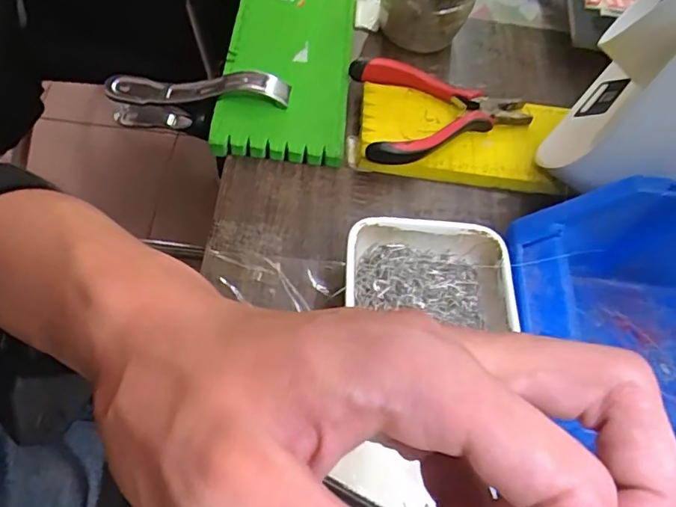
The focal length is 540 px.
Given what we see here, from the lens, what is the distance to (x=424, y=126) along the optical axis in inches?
13.11

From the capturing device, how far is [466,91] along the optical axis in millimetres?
341

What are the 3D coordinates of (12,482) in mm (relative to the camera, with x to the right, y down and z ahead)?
(-198, 140, 331)

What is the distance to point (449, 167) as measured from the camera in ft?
1.072

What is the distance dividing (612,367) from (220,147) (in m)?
0.253

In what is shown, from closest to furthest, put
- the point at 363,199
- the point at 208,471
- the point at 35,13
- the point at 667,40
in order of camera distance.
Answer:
the point at 208,471 → the point at 667,40 → the point at 363,199 → the point at 35,13

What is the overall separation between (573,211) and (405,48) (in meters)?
0.197

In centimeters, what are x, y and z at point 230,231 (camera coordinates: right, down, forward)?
(-5.9, -1.2, 29.9)

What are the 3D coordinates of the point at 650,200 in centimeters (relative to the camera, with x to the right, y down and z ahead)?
(14.0, -2.4, 24.2)

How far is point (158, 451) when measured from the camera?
4.21 inches

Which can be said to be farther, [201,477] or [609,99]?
[609,99]

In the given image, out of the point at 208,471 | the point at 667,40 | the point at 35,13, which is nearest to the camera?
the point at 208,471

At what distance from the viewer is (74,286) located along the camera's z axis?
15.2 centimetres

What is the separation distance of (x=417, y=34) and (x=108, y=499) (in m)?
0.377

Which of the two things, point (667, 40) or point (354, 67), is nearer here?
point (667, 40)

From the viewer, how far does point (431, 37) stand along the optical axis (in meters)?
0.379

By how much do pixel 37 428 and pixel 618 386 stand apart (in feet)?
0.665

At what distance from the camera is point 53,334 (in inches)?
6.37

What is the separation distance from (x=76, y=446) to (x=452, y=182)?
11.20 inches

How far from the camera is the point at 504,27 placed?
0.412 metres

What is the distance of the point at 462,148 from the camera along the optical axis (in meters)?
0.334

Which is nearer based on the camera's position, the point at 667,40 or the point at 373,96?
the point at 667,40

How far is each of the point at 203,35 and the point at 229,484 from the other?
0.646m
